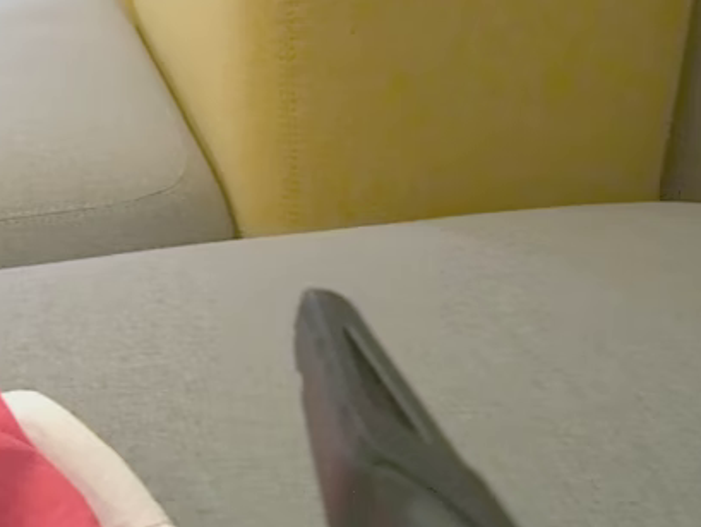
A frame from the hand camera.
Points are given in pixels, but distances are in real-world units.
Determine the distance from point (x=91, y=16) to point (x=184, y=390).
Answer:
969 mm
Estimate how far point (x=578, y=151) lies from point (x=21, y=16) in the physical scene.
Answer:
829 mm
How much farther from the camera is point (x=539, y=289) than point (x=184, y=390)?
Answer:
94 mm
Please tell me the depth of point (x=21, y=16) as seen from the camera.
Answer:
1140 mm
